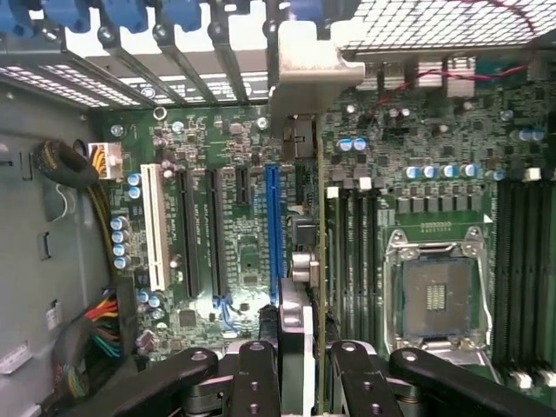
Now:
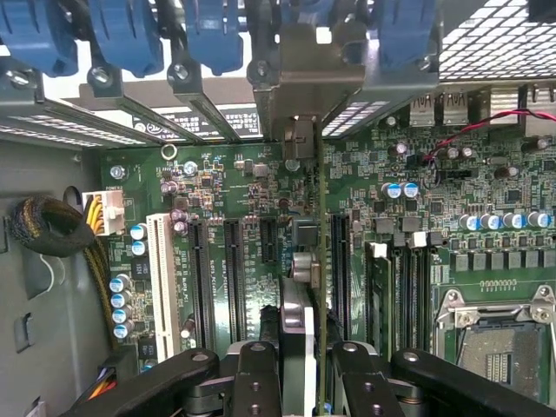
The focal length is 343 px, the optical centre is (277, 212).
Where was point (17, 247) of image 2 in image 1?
[39, 178]
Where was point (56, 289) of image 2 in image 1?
[68, 218]
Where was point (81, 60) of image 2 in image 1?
[92, 22]
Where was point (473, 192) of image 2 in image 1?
[414, 147]
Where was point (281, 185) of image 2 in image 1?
[253, 141]
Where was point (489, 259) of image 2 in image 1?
[426, 203]
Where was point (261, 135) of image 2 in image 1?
[236, 99]
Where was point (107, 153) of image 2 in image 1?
[108, 114]
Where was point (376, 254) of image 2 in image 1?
[329, 196]
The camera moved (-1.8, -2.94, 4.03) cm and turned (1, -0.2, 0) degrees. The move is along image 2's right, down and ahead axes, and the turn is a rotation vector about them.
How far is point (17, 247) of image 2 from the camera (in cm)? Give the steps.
Match in image 1: (39, 178)
Lens distortion: small
Corrected for the turn = (39, 178) rotated by (-1, 0.2, 0) degrees = (41, 184)
Parallax in y = 184 - 247 = -63 px
Pixels from centre = 184 - 212 = -28 px
Depth = (focal length × move down - pixels from centre × move ahead) / parallax = (343 × (-2.94) - (-28) × 4.03) / (-63) = (-1008.42 - (-112.84)) / (-63) = -895.58 / (-63) = 14.2 cm
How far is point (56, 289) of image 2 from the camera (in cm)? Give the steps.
Match in image 1: (68, 218)
Lens distortion: small
Corrected for the turn = (68, 218) rotated by (-1, 0.2, 0) degrees = (70, 224)
Parallax in y = 224 - 289 = -65 px
Pixels from centre = 224 - 212 = 12 px
Depth = (focal length × move down - pixels from centre × move ahead) / parallax = (343 × (-2.94) - 12 × 4.03) / (-65) = (-1008.42 - 48.36) / (-65) = -1056.78 / (-65) = 16.3 cm
